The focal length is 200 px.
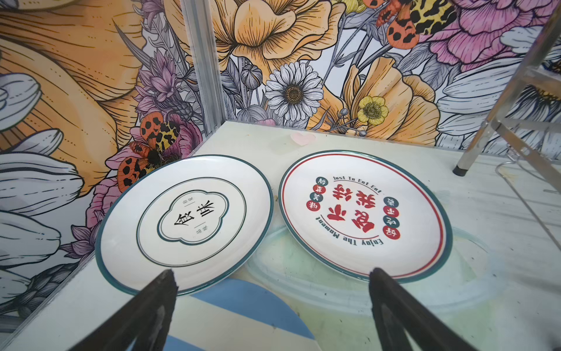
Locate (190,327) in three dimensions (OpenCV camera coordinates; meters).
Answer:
(-0.070, 0.123, 0.163)

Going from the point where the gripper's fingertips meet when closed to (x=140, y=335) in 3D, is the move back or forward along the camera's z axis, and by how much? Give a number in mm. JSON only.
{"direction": "back", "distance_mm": 25}

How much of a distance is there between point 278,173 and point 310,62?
0.22 metres

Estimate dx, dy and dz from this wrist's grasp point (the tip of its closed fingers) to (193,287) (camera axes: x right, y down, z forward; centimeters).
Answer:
(-7.1, 4.6, 7.8)

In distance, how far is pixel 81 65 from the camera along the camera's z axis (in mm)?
217

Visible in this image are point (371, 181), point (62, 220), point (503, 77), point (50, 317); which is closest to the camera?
point (50, 317)

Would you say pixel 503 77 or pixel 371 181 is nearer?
pixel 371 181

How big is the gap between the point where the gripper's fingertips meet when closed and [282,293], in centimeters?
11.0

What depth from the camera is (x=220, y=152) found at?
1.188 ft

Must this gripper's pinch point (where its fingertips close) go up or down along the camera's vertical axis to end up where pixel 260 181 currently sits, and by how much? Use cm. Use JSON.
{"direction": "up", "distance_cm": 3.5}

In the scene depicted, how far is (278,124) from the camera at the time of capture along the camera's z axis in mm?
477

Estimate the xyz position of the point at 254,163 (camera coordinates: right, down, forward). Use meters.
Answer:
(-0.036, -0.010, 0.338)

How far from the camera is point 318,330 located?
0.17 metres

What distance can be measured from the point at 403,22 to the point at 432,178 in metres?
0.24

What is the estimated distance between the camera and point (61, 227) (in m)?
0.21

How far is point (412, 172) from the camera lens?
1.056 feet

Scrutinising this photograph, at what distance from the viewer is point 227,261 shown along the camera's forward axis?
19.8 centimetres

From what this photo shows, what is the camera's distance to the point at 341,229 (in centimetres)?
23.6

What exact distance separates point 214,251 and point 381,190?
0.776 ft

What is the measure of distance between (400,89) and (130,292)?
47.3cm

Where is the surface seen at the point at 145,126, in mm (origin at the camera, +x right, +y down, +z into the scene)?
(-202, -64, 307)

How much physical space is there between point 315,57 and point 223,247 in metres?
0.35

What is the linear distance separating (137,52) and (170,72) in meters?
0.06

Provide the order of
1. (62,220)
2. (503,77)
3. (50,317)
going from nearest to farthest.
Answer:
(50,317), (62,220), (503,77)

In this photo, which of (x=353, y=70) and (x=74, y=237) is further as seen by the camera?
(x=353, y=70)

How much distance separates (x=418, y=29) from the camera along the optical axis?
31.5 cm

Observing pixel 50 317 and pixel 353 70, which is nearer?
pixel 50 317
